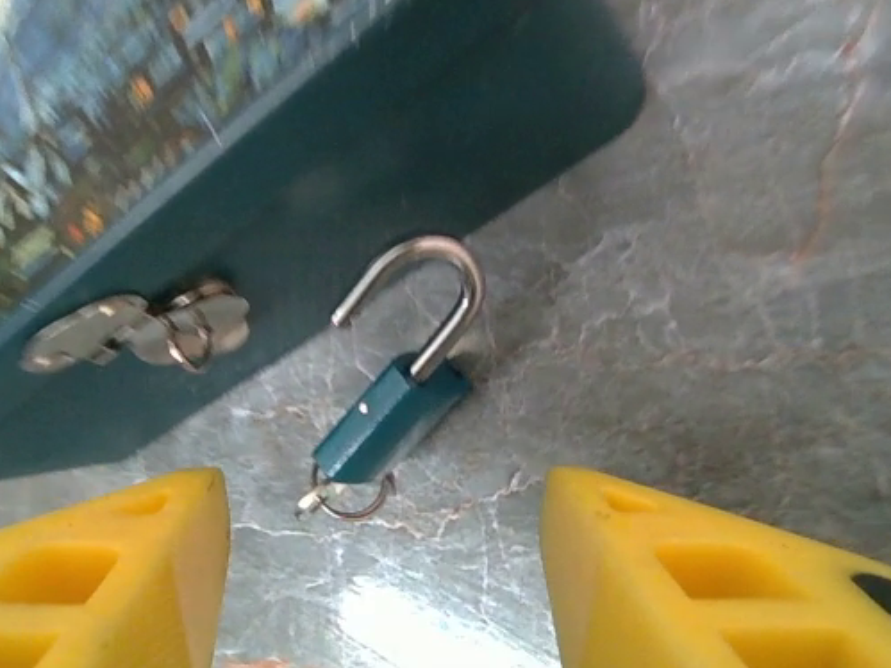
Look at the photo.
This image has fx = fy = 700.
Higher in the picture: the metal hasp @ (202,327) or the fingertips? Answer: the metal hasp @ (202,327)
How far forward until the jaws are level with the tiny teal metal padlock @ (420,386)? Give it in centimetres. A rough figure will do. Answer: 3 centimetres
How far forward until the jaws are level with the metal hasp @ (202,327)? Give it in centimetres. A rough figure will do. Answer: 3 centimetres
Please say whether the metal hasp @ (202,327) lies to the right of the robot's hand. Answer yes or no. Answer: no
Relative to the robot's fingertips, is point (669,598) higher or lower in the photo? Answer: lower
